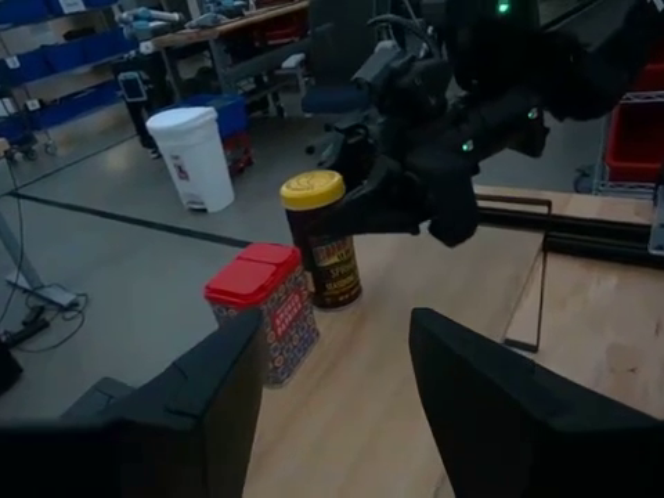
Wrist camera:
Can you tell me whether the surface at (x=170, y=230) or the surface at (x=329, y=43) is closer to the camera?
The surface at (x=170, y=230)
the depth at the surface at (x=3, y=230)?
Around 2.10 meters
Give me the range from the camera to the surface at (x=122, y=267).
Around 2.38 meters
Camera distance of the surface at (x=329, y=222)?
Around 0.33 meters
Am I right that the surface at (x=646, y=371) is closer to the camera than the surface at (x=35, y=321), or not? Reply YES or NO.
YES
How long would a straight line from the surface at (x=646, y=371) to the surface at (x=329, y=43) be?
Around 3.09 meters
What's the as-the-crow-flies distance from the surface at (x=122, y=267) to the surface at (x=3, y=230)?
Around 0.59 meters
